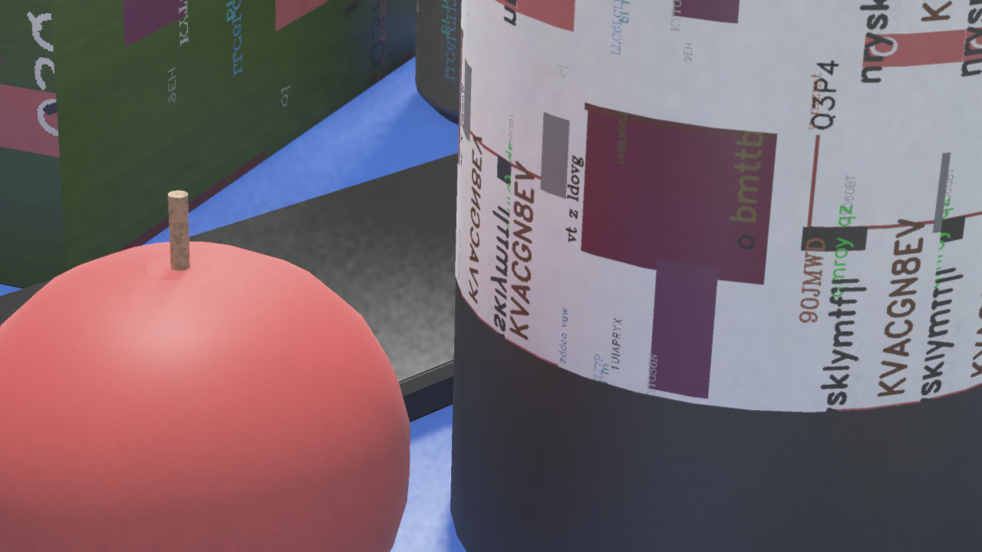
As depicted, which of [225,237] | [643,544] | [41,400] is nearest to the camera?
[41,400]

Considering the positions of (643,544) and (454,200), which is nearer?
(643,544)

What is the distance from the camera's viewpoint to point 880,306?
0.266 meters

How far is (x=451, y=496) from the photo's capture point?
32.2 centimetres

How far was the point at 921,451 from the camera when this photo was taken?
0.278 metres

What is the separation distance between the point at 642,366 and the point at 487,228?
3.1 cm

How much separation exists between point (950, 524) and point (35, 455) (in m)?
0.124

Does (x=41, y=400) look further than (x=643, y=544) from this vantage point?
No

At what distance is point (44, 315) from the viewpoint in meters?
0.264

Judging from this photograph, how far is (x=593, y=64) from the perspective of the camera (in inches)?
10.28

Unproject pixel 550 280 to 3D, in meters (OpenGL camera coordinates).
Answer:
(0.008, -0.001, -0.277)

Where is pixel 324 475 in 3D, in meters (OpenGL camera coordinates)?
(-0.021, -0.025, -0.258)

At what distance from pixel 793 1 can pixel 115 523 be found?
103 mm

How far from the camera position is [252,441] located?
0.830 feet

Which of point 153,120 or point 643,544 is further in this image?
point 153,120

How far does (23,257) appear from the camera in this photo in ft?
1.284

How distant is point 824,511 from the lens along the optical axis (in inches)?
10.91

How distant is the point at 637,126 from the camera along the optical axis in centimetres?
26.1

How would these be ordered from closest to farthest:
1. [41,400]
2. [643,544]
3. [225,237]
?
1. [41,400]
2. [643,544]
3. [225,237]

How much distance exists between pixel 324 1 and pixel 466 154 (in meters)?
0.192

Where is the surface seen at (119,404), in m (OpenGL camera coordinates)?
(-0.045, -0.016, -0.252)

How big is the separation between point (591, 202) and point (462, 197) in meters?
0.034

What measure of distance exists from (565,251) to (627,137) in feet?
0.065
